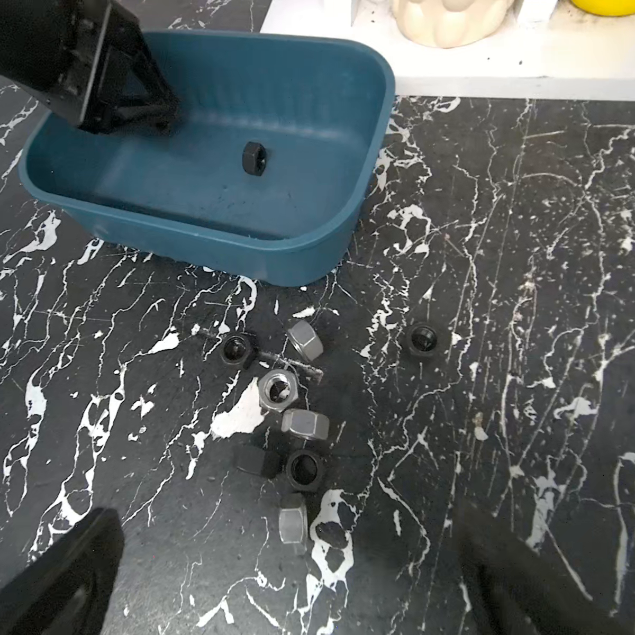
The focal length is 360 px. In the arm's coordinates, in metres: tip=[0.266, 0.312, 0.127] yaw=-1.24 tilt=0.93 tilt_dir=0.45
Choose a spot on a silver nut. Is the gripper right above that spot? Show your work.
Silver nut: at (291, 524)
Where the gripper would land: (324, 516)
Gap right in the image ≈ -0.014 m
Gap up in the image ≈ -0.003 m
Image right, in the arm's axes = (cos(yaw), sin(yaw)) = (cos(-1.24), sin(-1.24)) = (0.325, -0.946)
Image up, in the arm's axes = (-sin(yaw), cos(yaw)) = (0.946, 0.325)
Move = gap right × image right + gap up × image up = -0.014 × (0.325, -0.946) + (-0.003) × (0.946, 0.325) = (-0.007, 0.012) m
Goal = tip + move = (0.266, 0.312) + (-0.007, 0.012) = (0.259, 0.324) m
Distance to move = √((-0.007)² + 0.012²) = 0.014 m
Lined up (within 0.02 m)? 0.014 < 0.02, so yes
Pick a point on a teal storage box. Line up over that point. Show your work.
Teal storage box: at (212, 248)
Where the gripper would land: (324, 516)
Gap right in the image ≈ -0.056 m
Gap up in the image ≈ 0.132 m
Image right, in the arm's axes = (cos(yaw), sin(yaw)) = (cos(-1.24), sin(-1.24)) = (0.325, -0.946)
Image up, in the arm's axes = (-sin(yaw), cos(yaw)) = (0.946, 0.325)
Move = gap right × image right + gap up × image up = -0.056 × (0.325, -0.946) + 0.132 × (0.946, 0.325) = (0.107, 0.096) m
Goal = tip + move = (0.266, 0.312) + (0.107, 0.096) = (0.373, 0.408) m
Distance to move = √(0.107² + 0.096²) = 0.144 m
Lined up to begin with (within 0.02 m)? 0.144 ≥ 0.02, so no
